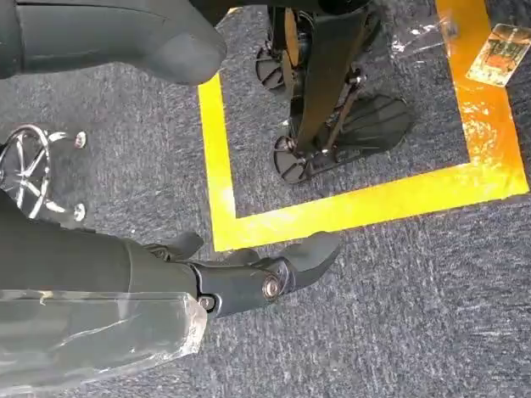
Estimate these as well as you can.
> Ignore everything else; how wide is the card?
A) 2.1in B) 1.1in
A) 2.1in
